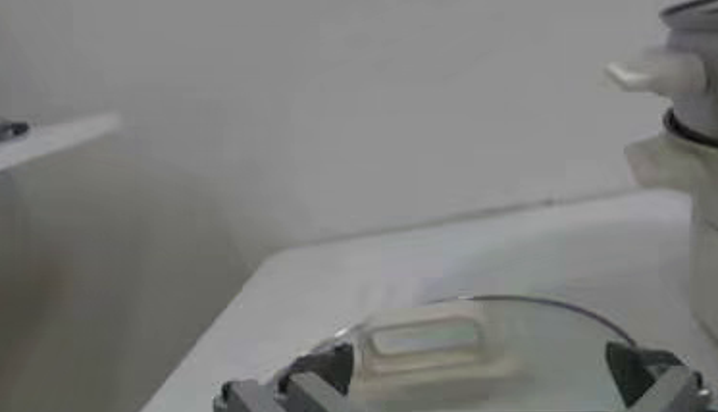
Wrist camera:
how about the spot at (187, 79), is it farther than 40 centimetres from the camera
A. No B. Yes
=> B. Yes
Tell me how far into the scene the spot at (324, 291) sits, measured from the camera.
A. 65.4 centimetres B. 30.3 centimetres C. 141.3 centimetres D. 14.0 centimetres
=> A. 65.4 centimetres
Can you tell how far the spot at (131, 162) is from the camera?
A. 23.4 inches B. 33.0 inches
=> B. 33.0 inches
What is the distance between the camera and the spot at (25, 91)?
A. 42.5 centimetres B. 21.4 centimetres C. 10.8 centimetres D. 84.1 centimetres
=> D. 84.1 centimetres
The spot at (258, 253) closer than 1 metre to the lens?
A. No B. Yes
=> B. Yes
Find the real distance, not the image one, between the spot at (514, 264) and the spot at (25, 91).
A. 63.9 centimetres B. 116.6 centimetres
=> A. 63.9 centimetres
